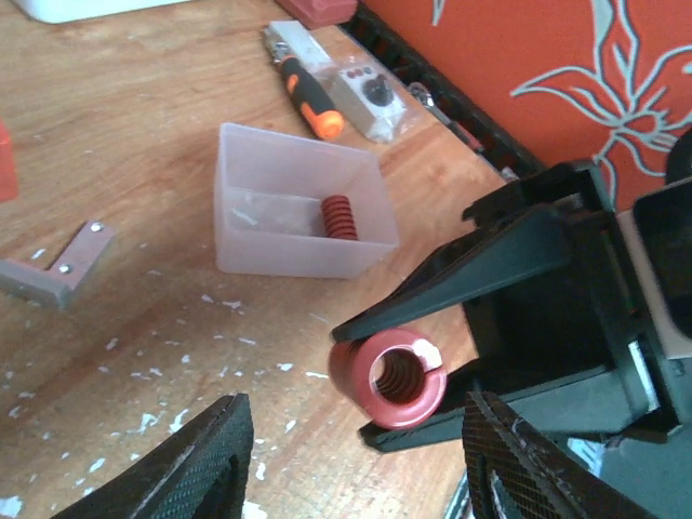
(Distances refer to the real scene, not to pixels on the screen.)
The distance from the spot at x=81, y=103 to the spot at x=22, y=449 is 29.0 centimetres.
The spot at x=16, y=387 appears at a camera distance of 25.3 centimetres.
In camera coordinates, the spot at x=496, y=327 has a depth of 17.3 centimetres.
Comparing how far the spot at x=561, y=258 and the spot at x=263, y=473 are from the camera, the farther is the spot at x=263, y=473.
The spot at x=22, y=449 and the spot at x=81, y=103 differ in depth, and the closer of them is the spot at x=22, y=449.
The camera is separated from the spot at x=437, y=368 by 12.9 centimetres.
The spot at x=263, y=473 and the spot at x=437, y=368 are 21.3 centimetres apart.
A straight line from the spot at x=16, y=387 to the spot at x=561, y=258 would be 30.6 centimetres long.
